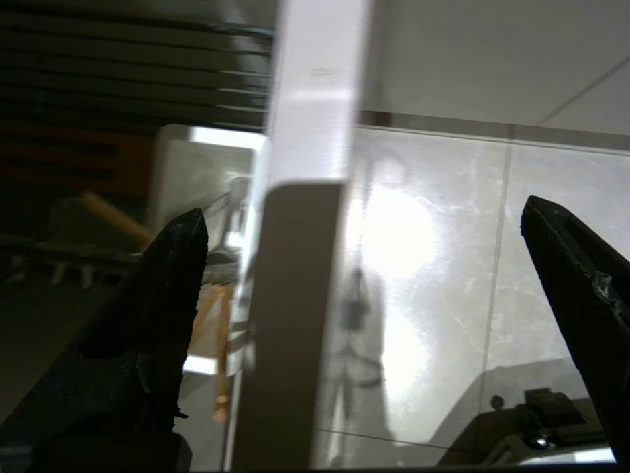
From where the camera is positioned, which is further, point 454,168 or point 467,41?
point 454,168

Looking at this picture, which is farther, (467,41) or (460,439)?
(460,439)

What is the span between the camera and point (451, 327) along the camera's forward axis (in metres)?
0.848

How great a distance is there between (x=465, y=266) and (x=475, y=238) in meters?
0.057

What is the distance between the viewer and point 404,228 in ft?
2.838

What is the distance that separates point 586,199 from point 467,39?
20.25 inches

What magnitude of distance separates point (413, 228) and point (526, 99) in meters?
0.319

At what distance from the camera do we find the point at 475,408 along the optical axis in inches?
32.48

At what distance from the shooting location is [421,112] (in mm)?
735

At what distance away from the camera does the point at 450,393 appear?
838mm

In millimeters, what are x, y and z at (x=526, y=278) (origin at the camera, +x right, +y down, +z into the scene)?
(412, 82, 829)

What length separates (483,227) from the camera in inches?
33.22

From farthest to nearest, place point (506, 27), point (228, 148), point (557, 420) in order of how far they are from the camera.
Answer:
point (557, 420), point (506, 27), point (228, 148)

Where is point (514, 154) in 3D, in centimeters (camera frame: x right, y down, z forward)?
(39.1, -16.0, 83.5)

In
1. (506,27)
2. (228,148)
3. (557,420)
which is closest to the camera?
(228,148)

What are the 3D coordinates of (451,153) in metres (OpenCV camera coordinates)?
(0.272, -0.164, 0.855)

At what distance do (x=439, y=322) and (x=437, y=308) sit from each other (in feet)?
0.093

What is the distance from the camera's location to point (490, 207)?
0.842 m

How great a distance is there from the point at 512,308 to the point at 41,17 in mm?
836

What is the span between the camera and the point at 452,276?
2.791ft

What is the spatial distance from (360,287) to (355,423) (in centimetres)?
27.3

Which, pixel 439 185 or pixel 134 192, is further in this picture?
pixel 439 185

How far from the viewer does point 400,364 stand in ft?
2.818
